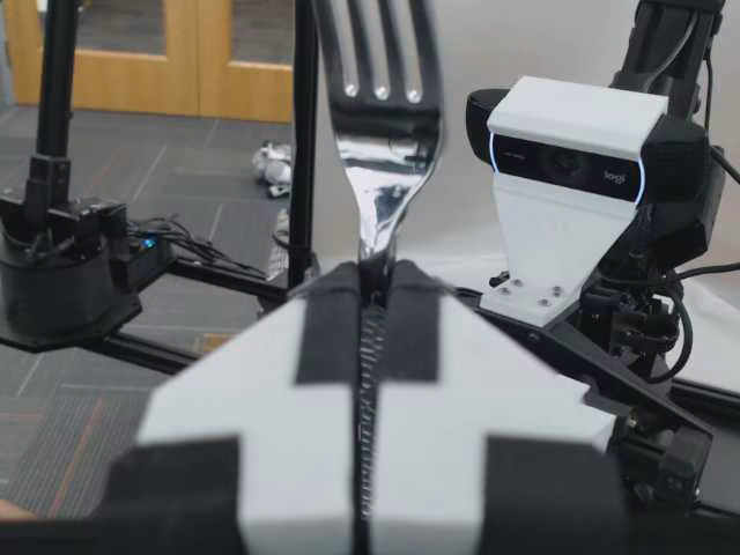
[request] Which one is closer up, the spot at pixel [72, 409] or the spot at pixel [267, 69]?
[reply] the spot at pixel [72, 409]
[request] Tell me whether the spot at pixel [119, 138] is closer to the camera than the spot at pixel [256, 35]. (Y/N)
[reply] Y
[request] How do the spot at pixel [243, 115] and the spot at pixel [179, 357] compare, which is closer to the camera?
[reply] the spot at pixel [179, 357]
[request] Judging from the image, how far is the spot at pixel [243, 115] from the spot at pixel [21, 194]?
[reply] 11 feet
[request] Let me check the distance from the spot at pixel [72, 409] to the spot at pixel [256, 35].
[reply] 10 feet
